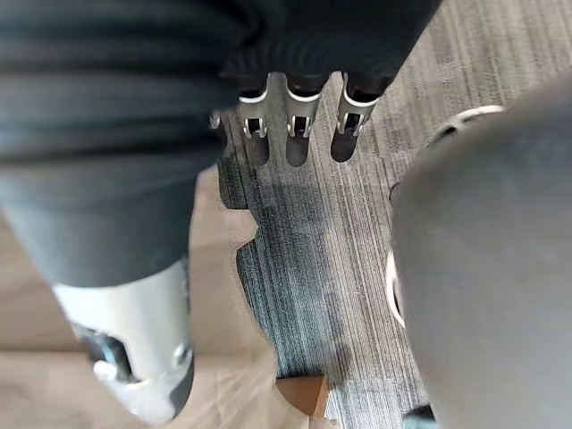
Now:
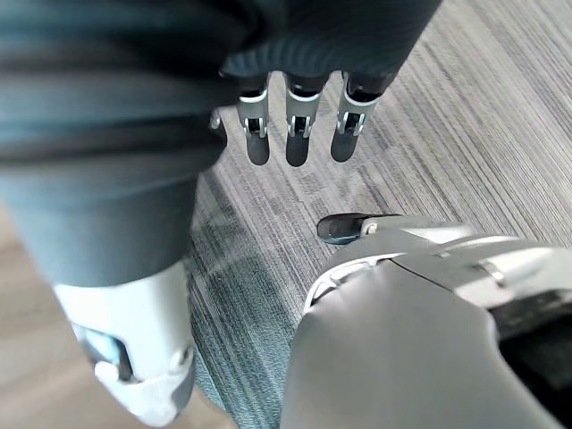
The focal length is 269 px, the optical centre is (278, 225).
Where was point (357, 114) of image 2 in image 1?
on the gripper
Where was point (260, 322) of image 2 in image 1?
[301, 268]
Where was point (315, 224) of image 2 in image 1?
[387, 187]
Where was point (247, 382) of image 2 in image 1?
[274, 316]
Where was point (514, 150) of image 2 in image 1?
out of view
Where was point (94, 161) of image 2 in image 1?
on the gripper
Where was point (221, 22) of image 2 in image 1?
on the gripper
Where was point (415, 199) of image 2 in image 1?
hidden
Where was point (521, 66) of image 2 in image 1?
out of view
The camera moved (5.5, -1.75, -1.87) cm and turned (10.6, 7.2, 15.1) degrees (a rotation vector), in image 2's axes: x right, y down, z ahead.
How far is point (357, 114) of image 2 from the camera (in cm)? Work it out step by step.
In image 1: it moves with the camera, so can't triangulate
Depth by eye ≈ 14.0 cm
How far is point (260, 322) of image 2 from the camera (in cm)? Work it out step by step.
In image 1: (301, 268)
Lens distortion: small
Without the rotation = (301, 268) rotated by (-10.6, -7.2, -15.1) degrees = (285, 317)
Disparity in x = 285 - 260 = 25 px
Pixels from centre = 285 - 278 = 7 px
Depth = (focal length · move right - pixels from centre · move ahead) / disparity = (269 · 5.5 - 7 · (-1.87)) / 25 = (1479.5 - (-13.09)) / 25 = 1492.59 / 25 = 59.7 cm
